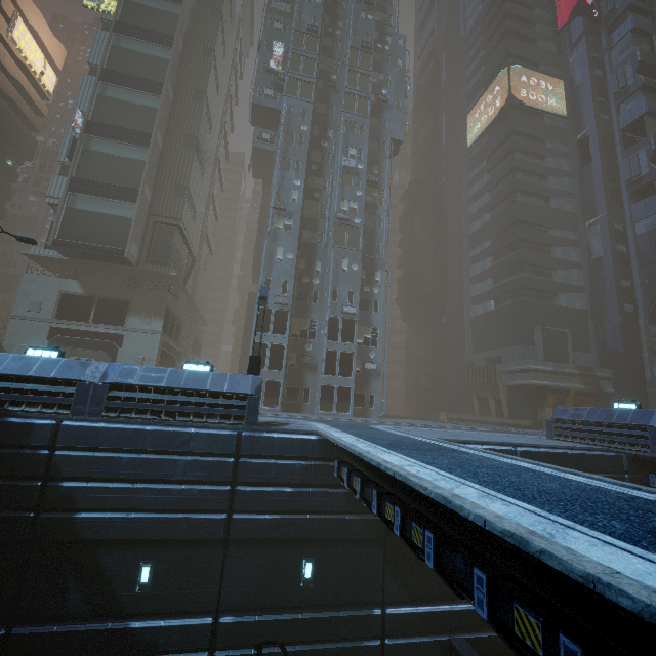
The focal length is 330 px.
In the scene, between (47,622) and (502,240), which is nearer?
(47,622)

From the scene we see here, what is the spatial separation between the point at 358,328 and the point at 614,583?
28561mm

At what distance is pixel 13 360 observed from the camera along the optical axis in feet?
39.0

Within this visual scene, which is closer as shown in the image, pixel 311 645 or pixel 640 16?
pixel 311 645

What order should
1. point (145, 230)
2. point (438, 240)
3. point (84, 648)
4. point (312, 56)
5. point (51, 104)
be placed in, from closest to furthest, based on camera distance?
point (84, 648) < point (145, 230) < point (312, 56) < point (438, 240) < point (51, 104)

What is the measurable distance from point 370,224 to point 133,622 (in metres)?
32.2

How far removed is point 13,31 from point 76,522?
65580mm

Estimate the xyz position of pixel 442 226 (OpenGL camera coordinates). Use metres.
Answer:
(16.61, 14.82, -47.66)

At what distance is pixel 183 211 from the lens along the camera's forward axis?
33500 mm

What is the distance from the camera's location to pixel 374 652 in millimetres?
11773

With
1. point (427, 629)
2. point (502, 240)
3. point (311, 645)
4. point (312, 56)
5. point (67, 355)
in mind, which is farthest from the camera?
point (502, 240)

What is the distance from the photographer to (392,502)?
7641 mm

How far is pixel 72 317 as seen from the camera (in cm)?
2938

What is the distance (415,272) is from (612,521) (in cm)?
4452

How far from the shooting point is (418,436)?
48.2 feet

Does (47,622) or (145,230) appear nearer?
(47,622)

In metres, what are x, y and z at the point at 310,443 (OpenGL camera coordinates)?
(-0.70, -4.47, -12.72)

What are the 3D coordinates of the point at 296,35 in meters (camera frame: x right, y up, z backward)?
(-3.27, 30.61, -34.31)

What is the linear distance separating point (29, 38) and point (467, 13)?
2618 inches

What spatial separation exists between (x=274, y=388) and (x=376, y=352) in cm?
1018

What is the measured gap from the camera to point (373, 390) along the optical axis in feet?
98.2

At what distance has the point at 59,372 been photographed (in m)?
11.9

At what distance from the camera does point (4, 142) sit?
45.6 meters
